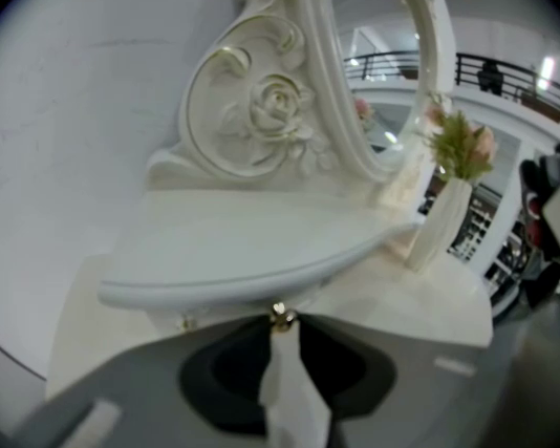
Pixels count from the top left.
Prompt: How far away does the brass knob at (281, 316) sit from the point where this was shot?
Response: 3.9 inches

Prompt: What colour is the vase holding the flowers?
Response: The vase is white.

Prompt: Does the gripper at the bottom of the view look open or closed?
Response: It looks closed or nearly closed

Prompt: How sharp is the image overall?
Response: The image is somewhat soft and blurry, especially near the edges.

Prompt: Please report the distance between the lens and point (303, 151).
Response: 7.7 inches

